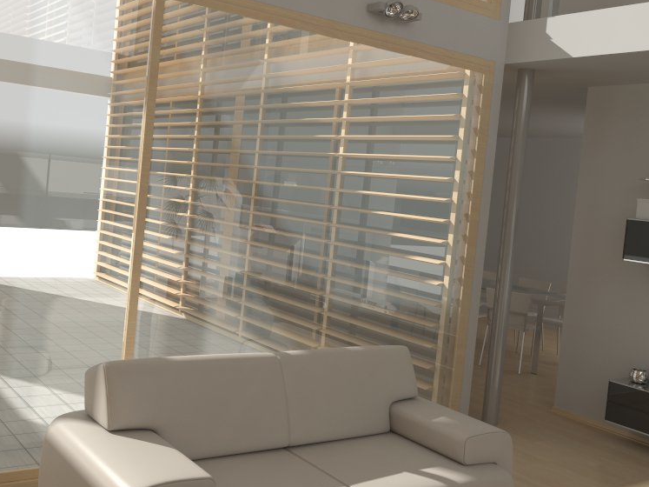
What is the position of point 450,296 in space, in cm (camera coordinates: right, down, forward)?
(90, 38, 561)

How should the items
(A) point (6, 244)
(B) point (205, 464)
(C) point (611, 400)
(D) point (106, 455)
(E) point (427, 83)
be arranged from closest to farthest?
1. (D) point (106, 455)
2. (B) point (205, 464)
3. (A) point (6, 244)
4. (E) point (427, 83)
5. (C) point (611, 400)

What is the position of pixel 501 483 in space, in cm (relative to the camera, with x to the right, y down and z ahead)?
(83, 112, 369)

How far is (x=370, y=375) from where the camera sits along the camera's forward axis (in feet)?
13.3

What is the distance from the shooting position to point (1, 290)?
12.2 ft

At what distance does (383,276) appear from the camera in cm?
520

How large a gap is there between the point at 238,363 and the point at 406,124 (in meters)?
2.26

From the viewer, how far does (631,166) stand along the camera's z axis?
6.07m

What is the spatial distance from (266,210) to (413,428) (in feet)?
4.95

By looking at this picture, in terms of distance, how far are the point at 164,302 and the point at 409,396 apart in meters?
1.43

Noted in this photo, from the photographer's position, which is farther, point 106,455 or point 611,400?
point 611,400

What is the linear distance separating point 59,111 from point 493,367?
3730 millimetres

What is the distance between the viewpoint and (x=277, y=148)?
4.57 m

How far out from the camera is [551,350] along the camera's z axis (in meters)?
9.37

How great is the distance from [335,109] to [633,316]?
295cm

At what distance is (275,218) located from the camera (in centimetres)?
462

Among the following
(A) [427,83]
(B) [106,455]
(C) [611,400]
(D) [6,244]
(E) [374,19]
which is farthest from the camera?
(C) [611,400]

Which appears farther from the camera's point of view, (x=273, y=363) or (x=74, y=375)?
(x=74, y=375)

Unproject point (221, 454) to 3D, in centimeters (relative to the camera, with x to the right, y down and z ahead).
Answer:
(-46, 94, 345)

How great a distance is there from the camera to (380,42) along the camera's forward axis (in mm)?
4952

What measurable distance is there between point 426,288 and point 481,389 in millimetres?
2043

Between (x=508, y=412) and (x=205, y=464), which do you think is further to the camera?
(x=508, y=412)

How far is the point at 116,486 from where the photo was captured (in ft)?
9.10
